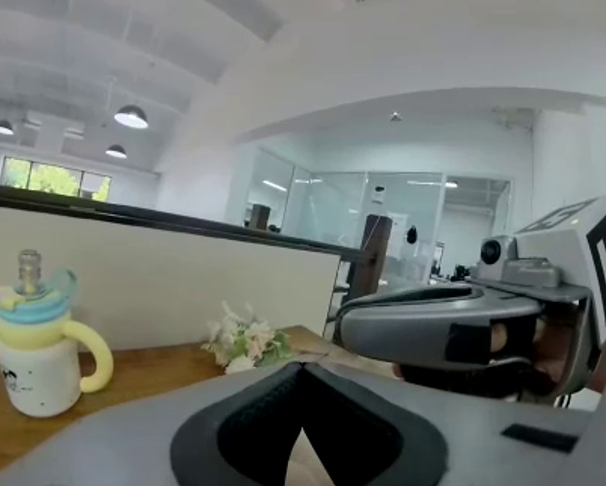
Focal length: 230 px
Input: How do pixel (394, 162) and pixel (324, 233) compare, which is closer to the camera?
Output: pixel (394, 162)
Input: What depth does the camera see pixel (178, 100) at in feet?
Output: 12.9
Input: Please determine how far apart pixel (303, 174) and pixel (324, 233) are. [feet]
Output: 3.9
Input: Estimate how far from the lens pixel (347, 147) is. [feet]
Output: 12.5
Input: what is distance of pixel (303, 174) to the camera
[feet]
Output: 13.8
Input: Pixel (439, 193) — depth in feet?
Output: 9.7
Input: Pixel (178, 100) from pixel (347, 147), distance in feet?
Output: 11.7
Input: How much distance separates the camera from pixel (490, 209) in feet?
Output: 9.9
